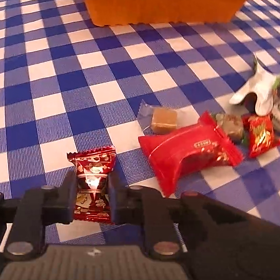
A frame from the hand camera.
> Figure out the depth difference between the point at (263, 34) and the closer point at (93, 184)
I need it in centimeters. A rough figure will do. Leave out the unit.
19
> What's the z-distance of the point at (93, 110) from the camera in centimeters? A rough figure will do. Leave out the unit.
22
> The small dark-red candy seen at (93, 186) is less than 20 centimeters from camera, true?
Yes
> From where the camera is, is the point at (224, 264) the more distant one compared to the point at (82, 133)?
No
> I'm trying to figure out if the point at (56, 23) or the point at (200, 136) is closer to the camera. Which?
point at (200, 136)
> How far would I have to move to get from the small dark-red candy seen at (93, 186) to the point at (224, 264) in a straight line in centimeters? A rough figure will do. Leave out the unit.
10
